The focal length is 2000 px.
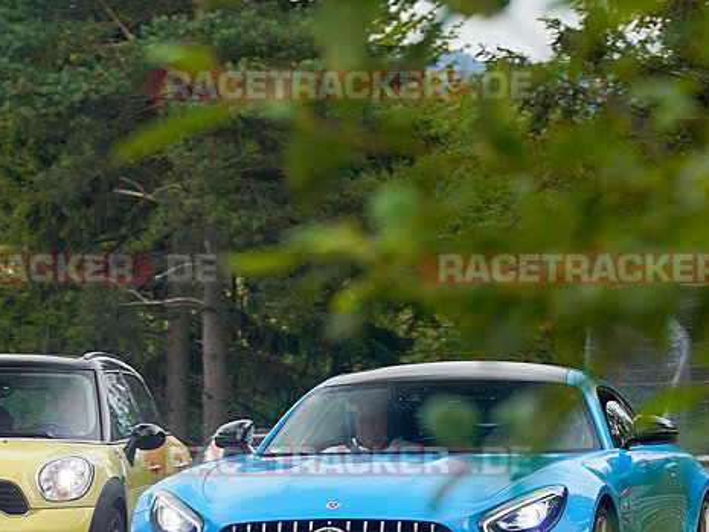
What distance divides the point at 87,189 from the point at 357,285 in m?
46.3

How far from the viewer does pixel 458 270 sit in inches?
61.1

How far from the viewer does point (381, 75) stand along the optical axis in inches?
64.9

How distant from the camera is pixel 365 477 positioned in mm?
9138

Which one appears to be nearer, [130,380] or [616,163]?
[616,163]

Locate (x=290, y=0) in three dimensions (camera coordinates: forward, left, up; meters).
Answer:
(2.19, 0.07, 0.29)

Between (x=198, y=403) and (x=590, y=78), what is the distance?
52.2m

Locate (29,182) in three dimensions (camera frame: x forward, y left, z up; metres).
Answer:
(51.96, 8.46, 2.18)

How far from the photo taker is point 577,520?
8853 millimetres

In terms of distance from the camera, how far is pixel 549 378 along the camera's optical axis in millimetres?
1542

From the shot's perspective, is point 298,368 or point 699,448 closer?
point 699,448

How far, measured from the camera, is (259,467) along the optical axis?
968 cm

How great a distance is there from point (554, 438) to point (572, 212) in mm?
180

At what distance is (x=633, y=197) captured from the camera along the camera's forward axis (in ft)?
5.24

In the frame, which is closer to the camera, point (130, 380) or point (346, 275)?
point (346, 275)

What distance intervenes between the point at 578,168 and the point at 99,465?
11.4 metres

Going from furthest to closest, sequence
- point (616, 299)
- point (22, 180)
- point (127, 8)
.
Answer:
point (22, 180), point (127, 8), point (616, 299)

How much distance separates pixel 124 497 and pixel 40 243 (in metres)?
40.3

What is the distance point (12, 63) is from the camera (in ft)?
136

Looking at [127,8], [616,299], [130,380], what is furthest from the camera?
[127,8]

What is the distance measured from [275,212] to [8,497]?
27161 millimetres

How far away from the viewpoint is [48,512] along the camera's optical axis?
12252 mm

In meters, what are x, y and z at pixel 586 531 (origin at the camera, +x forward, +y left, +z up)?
(8.88, -1.03, -1.18)
